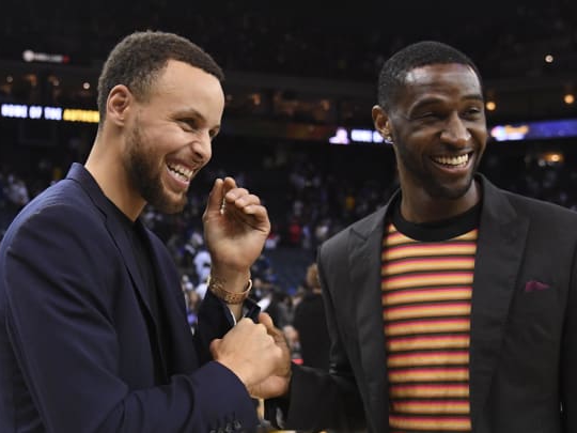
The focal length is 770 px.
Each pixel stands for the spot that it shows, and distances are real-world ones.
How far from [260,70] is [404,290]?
28373 millimetres

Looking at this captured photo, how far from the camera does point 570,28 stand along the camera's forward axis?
3092 cm

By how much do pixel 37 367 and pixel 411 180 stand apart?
1.21 metres

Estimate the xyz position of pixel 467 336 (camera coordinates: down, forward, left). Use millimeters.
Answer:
(323, 2062, -483)

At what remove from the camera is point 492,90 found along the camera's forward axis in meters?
31.1

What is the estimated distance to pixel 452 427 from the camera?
201 centimetres

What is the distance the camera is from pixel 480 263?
81.5 inches

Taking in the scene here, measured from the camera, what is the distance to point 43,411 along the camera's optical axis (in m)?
1.48

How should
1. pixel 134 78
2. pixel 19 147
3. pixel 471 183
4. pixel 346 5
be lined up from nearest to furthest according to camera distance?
pixel 134 78, pixel 471 183, pixel 19 147, pixel 346 5

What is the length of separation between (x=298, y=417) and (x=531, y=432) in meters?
0.64

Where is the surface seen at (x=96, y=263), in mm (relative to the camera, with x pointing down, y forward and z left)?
(98, 1592, 398)

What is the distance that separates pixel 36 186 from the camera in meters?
22.5

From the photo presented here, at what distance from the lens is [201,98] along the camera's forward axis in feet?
6.01

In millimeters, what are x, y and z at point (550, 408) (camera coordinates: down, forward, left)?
(491, 1950, -670)

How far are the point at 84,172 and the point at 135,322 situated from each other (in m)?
0.40

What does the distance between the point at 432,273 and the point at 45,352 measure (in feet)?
3.67

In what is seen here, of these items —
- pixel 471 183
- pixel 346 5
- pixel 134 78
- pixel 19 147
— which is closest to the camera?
pixel 134 78

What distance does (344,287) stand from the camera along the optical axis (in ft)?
7.58

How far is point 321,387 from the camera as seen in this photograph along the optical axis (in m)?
2.25

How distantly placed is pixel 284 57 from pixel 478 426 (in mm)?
29721

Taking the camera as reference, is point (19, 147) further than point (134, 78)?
Yes

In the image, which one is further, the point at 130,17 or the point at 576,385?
the point at 130,17

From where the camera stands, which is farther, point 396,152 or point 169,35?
point 396,152
